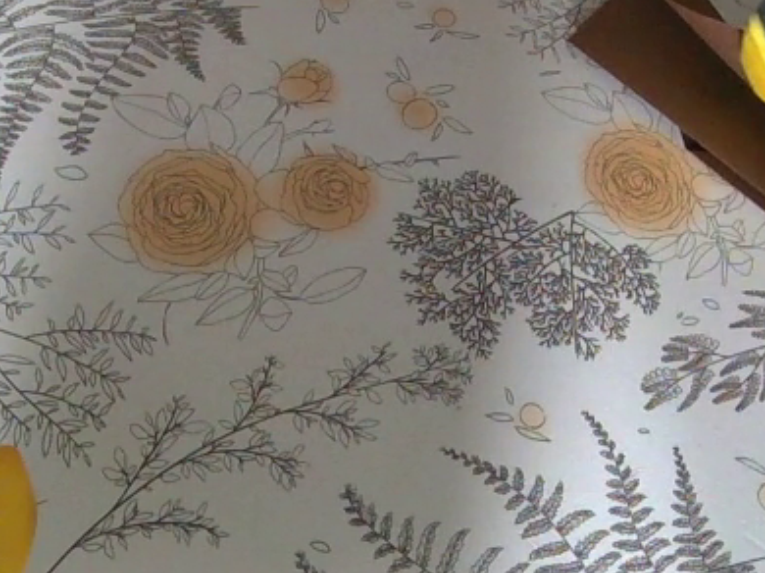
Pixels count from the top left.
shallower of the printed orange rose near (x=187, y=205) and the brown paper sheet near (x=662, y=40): The printed orange rose
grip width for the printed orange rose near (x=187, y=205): 4.0 centimeters
